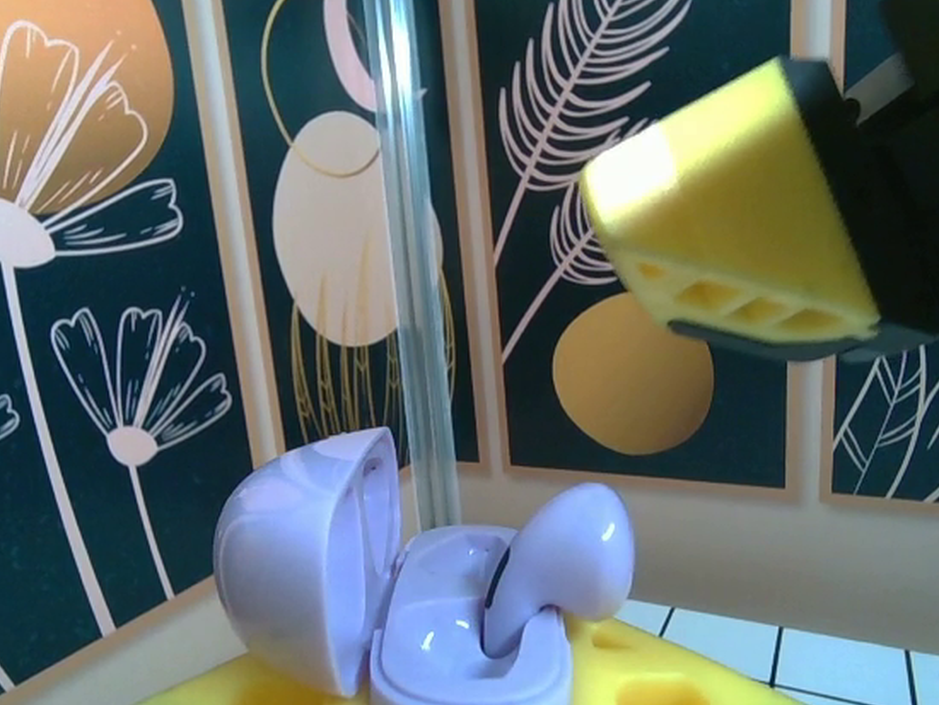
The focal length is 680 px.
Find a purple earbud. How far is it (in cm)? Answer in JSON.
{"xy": [564, 559], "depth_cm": 7.2}
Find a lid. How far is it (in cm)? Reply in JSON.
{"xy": [303, 559], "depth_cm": 6.2}
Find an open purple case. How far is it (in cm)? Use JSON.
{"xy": [465, 668], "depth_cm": 6.7}
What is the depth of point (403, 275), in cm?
81.0
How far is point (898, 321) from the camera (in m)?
0.13
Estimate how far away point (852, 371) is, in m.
0.62
